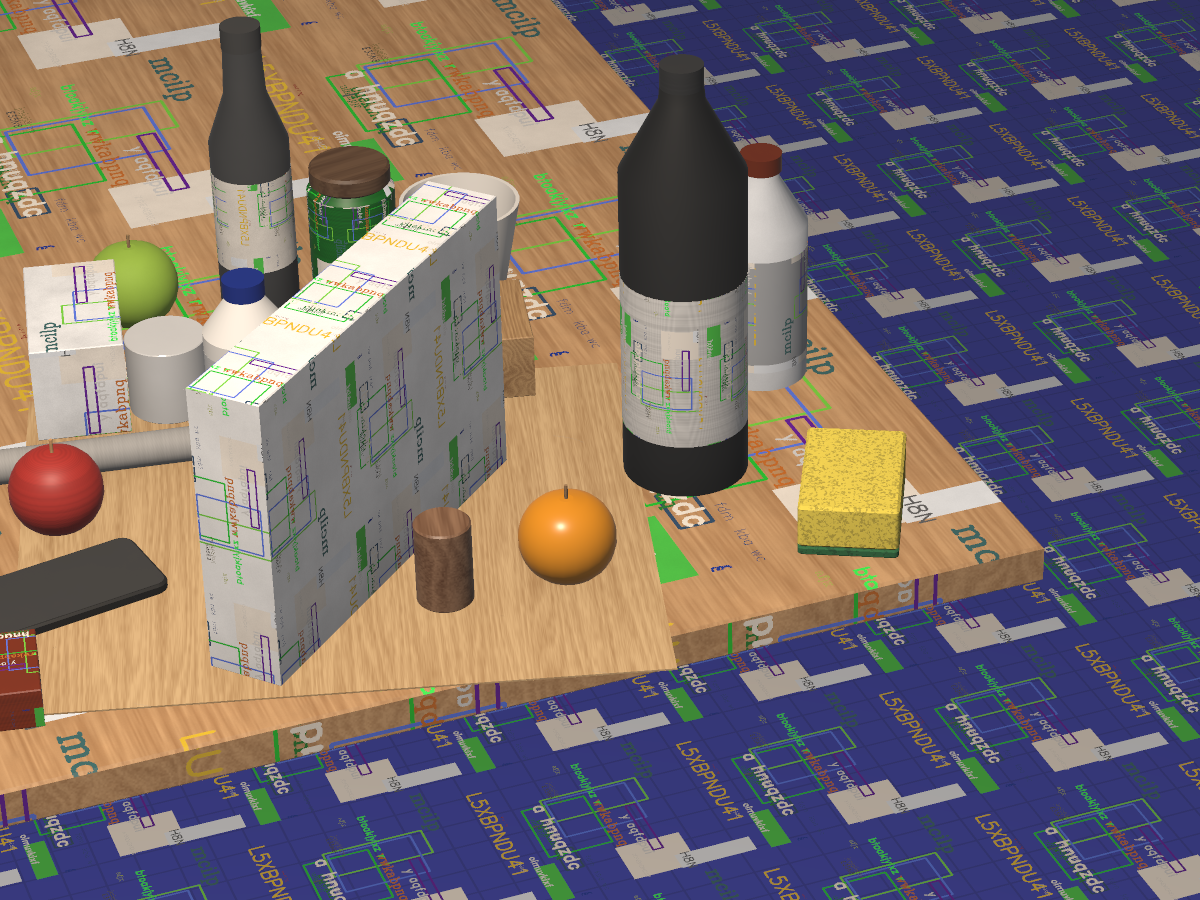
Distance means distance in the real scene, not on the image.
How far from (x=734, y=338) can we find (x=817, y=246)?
2246 mm

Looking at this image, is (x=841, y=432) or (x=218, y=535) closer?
(x=218, y=535)

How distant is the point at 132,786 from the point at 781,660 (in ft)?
5.600

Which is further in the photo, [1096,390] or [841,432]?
[1096,390]

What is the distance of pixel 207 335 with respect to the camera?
2611mm

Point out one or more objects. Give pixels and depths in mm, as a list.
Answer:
- bottle [683,293]: 2512 mm

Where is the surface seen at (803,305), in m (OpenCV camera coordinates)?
(0.147, -0.105, 2.703)

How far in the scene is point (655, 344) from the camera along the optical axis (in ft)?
8.327

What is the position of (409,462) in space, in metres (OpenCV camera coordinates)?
(-0.128, 0.008, 2.504)

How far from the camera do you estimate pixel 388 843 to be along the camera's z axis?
3735 millimetres

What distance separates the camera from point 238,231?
9.139ft

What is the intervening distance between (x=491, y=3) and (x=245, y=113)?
1.959 feet

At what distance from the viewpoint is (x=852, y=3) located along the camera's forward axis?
5402 mm

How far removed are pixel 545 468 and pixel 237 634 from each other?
12.46 inches

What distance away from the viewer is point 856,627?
404.3cm

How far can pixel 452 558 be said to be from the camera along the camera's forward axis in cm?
245.7

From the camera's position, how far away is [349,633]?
2.462 meters

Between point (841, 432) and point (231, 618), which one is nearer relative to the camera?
point (231, 618)
